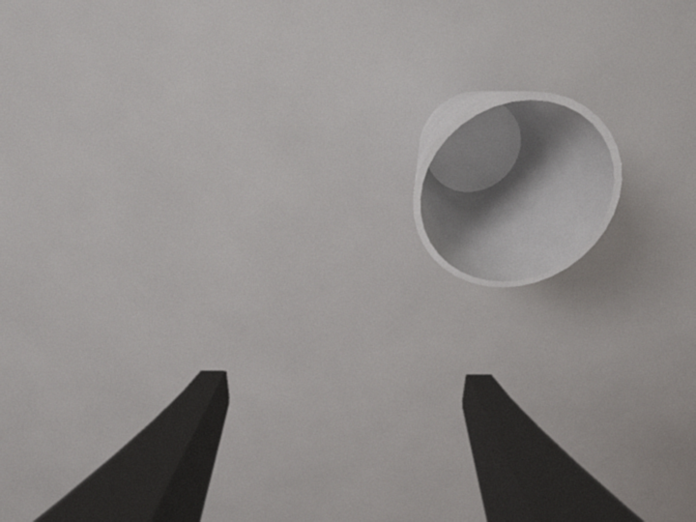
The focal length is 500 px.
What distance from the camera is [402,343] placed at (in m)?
0.351

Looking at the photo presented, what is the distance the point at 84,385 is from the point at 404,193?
27.5cm

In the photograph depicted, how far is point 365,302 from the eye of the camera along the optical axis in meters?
0.336

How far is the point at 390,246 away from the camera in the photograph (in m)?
0.316

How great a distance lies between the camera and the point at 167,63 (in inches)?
10.57

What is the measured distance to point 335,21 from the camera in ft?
0.847

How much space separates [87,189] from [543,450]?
0.964 feet

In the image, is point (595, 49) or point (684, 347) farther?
point (684, 347)

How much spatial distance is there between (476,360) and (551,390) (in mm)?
65

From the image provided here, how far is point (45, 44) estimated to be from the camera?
265 millimetres

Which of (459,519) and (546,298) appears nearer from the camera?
(546,298)

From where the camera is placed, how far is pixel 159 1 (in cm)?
25.5

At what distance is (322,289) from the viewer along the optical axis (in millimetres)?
332

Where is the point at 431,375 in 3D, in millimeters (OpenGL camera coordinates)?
(61, -83, -363)

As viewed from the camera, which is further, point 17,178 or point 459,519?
point 459,519

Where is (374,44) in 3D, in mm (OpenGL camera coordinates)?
(14, 114, -263)

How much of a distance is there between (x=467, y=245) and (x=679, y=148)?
5.82 inches
